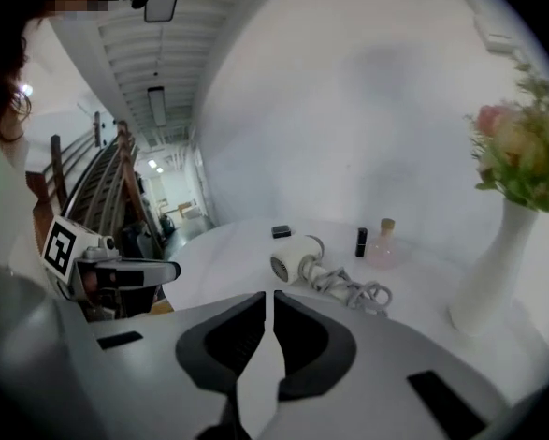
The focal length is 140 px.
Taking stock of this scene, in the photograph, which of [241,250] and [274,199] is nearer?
[241,250]

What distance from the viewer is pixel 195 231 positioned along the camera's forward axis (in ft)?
9.745

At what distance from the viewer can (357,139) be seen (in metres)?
0.378

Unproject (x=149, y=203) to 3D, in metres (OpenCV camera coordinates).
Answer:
(-2.442, -0.339, 2.206)

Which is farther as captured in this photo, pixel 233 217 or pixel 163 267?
pixel 233 217

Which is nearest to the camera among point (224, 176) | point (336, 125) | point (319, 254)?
point (319, 254)

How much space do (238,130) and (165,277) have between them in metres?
1.103

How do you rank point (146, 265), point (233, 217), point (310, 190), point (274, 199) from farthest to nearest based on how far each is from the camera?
point (233, 217)
point (274, 199)
point (310, 190)
point (146, 265)

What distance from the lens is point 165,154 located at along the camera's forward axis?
3519 millimetres

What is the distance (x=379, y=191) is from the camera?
14.80 inches

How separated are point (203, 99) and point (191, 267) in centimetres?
210.9

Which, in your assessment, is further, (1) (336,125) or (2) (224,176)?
(2) (224,176)

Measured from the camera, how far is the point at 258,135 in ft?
2.529

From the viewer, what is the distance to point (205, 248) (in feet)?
1.575

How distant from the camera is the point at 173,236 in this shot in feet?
9.518

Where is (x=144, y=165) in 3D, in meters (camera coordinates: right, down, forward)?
(-3.935, -1.704, 3.226)

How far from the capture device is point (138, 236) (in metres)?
1.344

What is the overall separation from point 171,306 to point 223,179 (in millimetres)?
1496

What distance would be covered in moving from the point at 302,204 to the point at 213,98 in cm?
148.3

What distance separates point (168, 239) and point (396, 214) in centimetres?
370.1

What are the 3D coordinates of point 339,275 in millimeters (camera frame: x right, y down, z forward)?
(109, 93, 217)

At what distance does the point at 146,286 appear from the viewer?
4.77 inches

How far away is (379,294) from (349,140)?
441 millimetres
